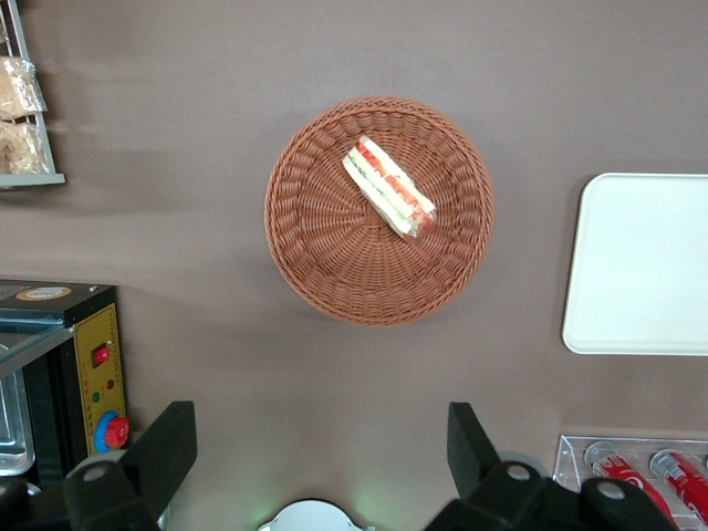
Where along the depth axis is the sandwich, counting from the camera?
Depth: 49.8 cm.
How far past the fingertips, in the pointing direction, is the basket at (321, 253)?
About 44.8 cm.
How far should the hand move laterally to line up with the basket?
My estimate is 3.5 cm left.
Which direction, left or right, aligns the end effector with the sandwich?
Confirmed: right.
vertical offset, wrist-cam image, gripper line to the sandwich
Offset is 9.0 cm up.
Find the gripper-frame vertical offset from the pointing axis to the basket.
Approximately 0.3 cm up.
